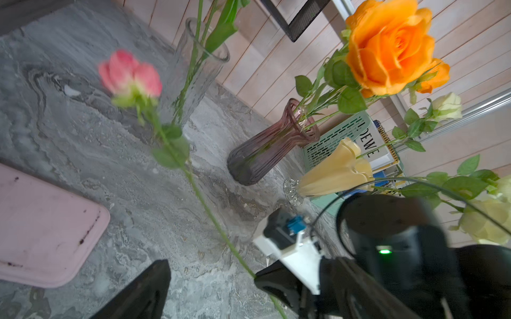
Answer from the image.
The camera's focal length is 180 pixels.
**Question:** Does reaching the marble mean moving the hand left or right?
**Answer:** left

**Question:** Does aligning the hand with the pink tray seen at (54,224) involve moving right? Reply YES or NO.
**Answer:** NO

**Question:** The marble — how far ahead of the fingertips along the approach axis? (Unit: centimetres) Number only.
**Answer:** 19.7

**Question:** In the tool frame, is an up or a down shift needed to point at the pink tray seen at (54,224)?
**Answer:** down

